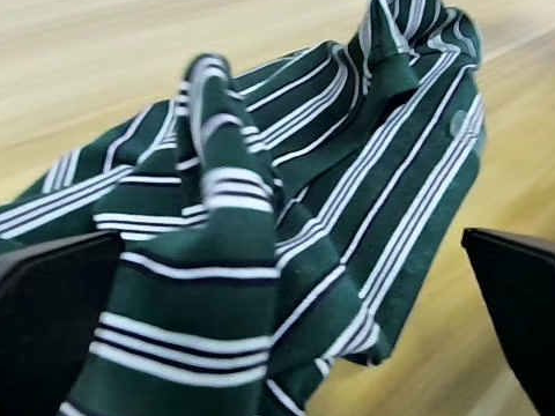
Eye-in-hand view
Query: depth of the striped T-shirt seen at (231, 275)
Give it in mm. No need to be exact. Spell it out.
Result: one hundred ten millimetres
Query: Please estimate how far the striped T-shirt seen at (231, 275) lies from the surface at (354, 272). Give it in mm. No need to be exact. Spell it out.
Result: sixty-seven millimetres
Query: the depth at the surface at (354, 272), in mm? No need to be exact. Spell it out.
Result: one hundred fifty-six millimetres
Query: Is the surface at (45, 191) more remote from the camera than the surface at (505, 140)?
Result: no
Query: Work out how far the surface at (157, 392) is from the camera's viewpoint. Give it in mm. No need to be exact. Spell it out.
Result: one hundred six millimetres
